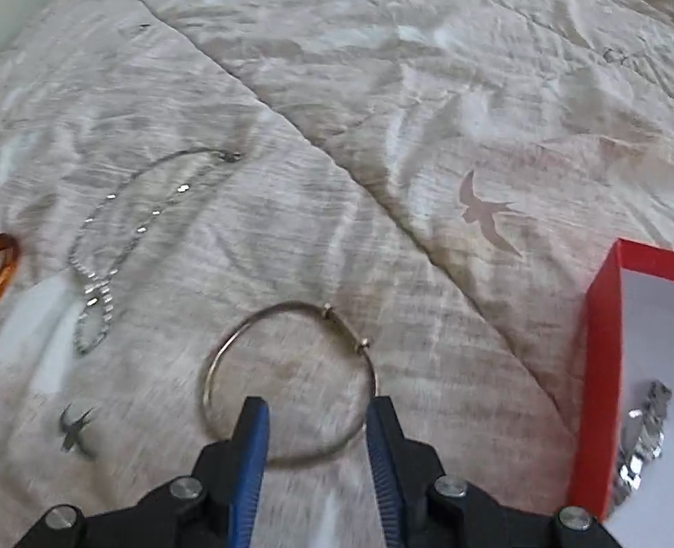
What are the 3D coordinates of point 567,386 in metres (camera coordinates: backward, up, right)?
(-0.139, -0.042, 0.089)

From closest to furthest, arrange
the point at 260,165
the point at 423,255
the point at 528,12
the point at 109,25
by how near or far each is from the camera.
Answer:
the point at 423,255, the point at 260,165, the point at 528,12, the point at 109,25

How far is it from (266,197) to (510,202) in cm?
12.0

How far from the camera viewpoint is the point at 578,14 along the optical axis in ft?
1.153

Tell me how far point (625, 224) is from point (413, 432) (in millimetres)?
153

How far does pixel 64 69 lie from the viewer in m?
0.425

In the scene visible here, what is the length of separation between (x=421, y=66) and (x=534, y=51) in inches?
4.72

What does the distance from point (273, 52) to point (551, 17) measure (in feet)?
0.980

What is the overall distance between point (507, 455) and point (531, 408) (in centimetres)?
2.0

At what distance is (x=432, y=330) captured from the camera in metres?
0.160

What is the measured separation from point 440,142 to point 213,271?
0.441ft

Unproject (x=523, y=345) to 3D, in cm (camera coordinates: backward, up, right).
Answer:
(-15.1, -2.7, 7.3)

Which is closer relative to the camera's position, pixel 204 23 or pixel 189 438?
pixel 189 438

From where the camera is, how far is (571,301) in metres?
0.158

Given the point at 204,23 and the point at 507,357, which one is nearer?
the point at 507,357

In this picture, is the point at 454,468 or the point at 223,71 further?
the point at 223,71

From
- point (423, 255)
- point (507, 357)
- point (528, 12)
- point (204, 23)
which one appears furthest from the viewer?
point (204, 23)

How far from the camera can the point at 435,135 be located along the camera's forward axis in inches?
8.59

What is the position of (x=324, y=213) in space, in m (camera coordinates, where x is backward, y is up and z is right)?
(-0.196, 0.028, -0.006)

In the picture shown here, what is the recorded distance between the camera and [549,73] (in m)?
0.272

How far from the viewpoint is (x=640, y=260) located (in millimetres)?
134

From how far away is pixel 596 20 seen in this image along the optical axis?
0.345 m

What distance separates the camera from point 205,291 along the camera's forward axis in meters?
0.182
